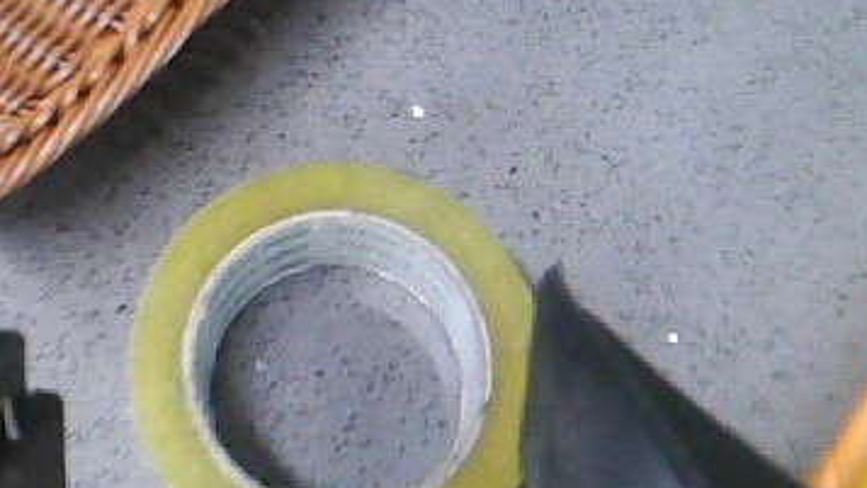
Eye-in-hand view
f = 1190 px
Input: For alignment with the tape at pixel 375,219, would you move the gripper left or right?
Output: right
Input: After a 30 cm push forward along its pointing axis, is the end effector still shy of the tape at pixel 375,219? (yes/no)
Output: no
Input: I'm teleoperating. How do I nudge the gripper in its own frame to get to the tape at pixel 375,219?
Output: right by 2.7 cm, down by 8.1 cm, forward by 19.8 cm
